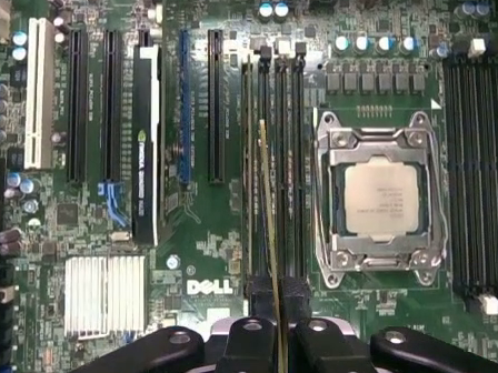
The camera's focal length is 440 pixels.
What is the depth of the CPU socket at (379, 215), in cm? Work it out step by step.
Actual size ≈ 8.3 cm
Endpoints: (377, 128), (381, 270)
Apparent size = √((381 - 377)² + (270 - 128)²) = 142 px
Depth = focal length · actual size / apparent size = 440 · 8.3 / 142 = 25.7 cm
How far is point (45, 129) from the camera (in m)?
0.247
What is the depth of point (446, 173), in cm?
26.5
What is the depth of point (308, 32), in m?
0.268
